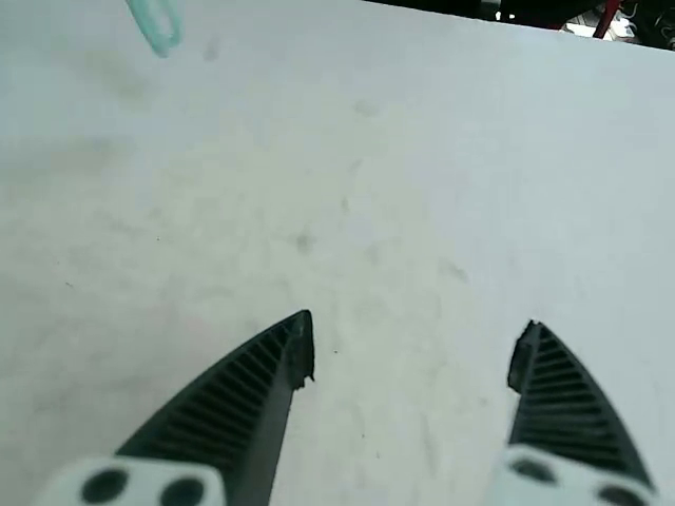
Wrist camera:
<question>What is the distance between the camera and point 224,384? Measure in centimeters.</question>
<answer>Depth: 10.2 cm.</answer>
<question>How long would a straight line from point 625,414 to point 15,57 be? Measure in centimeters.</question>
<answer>42.8 cm or so.</answer>
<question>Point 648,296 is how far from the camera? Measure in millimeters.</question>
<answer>Approximately 256 mm.</answer>
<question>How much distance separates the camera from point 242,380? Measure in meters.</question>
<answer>Looks like 0.104 m.</answer>
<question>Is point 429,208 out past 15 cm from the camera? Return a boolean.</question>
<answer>True</answer>
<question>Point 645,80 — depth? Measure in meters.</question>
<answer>Roughly 0.360 m from the viewpoint.</answer>
